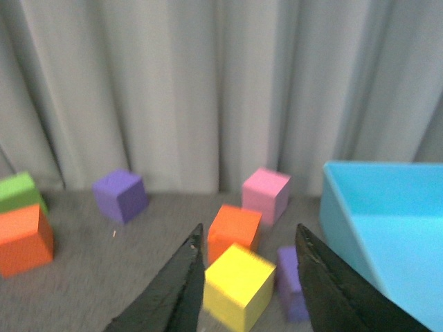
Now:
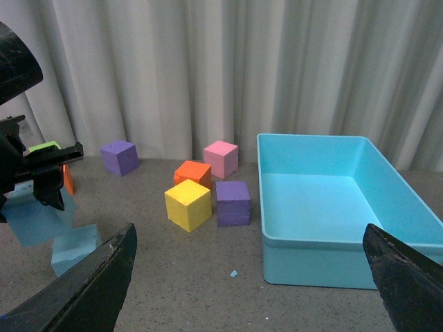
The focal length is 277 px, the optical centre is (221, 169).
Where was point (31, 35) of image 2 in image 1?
out of view
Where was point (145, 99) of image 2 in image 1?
[155, 112]
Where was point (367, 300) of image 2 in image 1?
out of view
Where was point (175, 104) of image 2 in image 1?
[199, 119]
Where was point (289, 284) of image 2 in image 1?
out of view
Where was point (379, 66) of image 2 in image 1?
out of view
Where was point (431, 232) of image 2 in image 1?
out of view
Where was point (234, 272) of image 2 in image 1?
out of view
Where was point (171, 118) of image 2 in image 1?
[192, 139]
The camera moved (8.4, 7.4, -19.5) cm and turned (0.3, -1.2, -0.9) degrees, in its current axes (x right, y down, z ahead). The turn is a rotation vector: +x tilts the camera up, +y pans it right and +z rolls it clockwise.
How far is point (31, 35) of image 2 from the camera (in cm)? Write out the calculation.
Same point in image 1: out of view, so can't triangulate
Estimated depth ≈ 58.6 cm
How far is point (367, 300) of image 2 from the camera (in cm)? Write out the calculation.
Same point in image 1: out of view, so can't triangulate
Estimated depth ≈ 36.9 cm
